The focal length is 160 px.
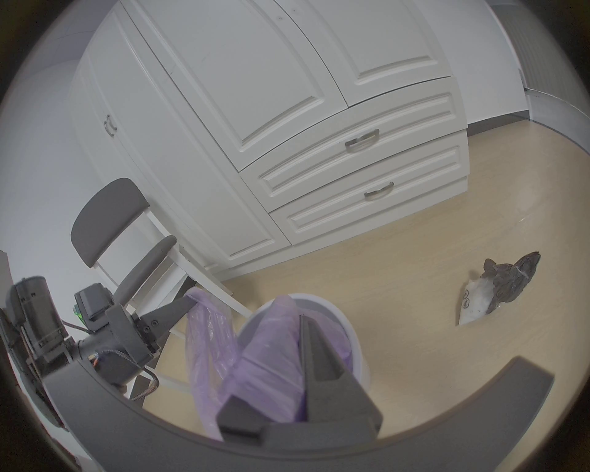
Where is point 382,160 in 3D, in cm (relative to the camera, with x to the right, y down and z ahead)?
(27.3, -23.7, 43.4)

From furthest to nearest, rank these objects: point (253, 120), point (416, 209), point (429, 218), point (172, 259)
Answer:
point (416, 209), point (429, 218), point (253, 120), point (172, 259)

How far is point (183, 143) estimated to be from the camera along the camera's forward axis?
0.441 meters

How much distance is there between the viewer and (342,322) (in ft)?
0.619

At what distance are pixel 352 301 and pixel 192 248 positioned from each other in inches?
31.62

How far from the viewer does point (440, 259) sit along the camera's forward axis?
1.202ft

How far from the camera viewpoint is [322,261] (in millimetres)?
639

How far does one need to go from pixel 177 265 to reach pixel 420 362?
0.601 metres

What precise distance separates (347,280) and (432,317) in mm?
280

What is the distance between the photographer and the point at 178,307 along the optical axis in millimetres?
136

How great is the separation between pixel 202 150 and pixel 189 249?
55.5cm

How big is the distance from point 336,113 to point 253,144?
266 millimetres

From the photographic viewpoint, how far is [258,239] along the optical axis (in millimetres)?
686

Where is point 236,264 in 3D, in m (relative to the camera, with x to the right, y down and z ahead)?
(-0.307, 0.147, 0.805)

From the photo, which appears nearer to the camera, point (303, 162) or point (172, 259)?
point (172, 259)

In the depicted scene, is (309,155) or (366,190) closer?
(309,155)

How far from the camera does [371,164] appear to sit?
447 mm

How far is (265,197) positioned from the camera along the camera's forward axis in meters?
0.555

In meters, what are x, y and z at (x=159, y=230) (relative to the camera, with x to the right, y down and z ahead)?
(-0.568, -0.027, 0.544)

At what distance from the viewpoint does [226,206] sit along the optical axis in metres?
0.592

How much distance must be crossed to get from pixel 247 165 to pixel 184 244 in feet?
1.909

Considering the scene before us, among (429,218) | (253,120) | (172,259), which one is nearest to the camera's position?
(172,259)

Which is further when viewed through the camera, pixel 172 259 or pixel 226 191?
pixel 226 191
